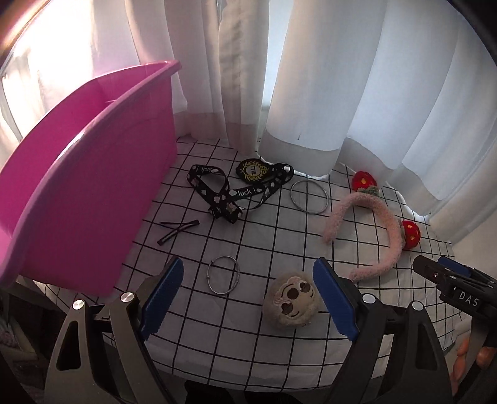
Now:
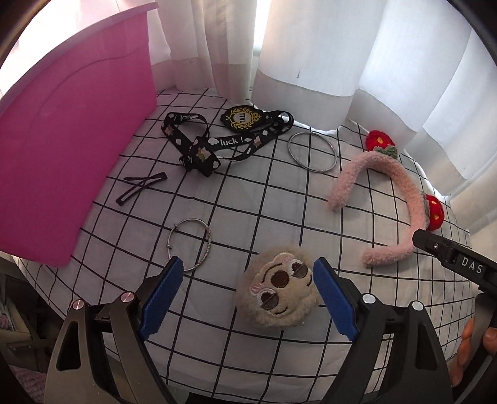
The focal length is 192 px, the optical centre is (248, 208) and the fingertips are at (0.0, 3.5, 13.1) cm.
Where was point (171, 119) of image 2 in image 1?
[194, 170]
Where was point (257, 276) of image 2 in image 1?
[277, 293]
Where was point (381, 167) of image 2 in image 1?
[365, 204]
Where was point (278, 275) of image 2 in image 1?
[291, 291]
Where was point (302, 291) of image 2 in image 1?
[308, 300]
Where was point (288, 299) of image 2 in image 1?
[299, 306]
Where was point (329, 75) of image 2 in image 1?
[323, 135]
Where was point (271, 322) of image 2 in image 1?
[289, 322]
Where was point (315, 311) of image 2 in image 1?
[317, 315]
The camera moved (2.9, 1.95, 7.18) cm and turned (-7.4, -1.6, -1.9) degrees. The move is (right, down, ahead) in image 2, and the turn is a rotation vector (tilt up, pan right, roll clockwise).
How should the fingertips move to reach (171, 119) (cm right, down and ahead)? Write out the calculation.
Same point in image 1: (194, 170)
Lens distortion: too large to triangulate
Estimated depth: about 23.7 cm
Right of the camera: about -11.1 cm
Down from the camera: about -12.7 cm
Offset = (right, down, depth) - fingertips = (-11.1, -12.7, 23.7) - (0.0, 3.5, 13.1) = (-11.1, -16.2, 10.6) cm
Between the fingers? no
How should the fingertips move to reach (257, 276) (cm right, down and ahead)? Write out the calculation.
Same point in image 1: (277, 293)
Lens distortion: too large to triangulate
Estimated depth: about 13.7 cm
Right of the camera: about 0.7 cm
Down from the camera: about 5.1 cm
Offset = (right, down, depth) - fingertips = (0.7, 5.1, 13.7) - (0.0, 3.5, 13.1) = (0.7, 1.6, 0.6) cm
Between the fingers? maybe
